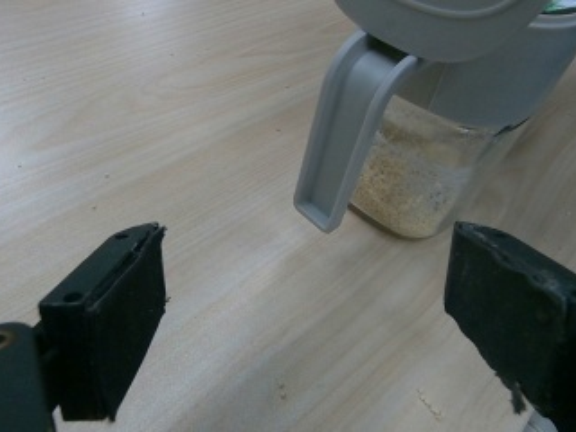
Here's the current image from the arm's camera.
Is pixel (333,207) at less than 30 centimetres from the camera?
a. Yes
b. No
a
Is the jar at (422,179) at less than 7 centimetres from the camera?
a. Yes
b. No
b
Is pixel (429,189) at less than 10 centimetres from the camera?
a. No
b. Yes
a
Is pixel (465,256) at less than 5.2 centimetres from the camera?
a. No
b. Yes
a
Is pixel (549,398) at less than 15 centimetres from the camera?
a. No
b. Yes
b
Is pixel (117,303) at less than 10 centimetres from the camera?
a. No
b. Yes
b
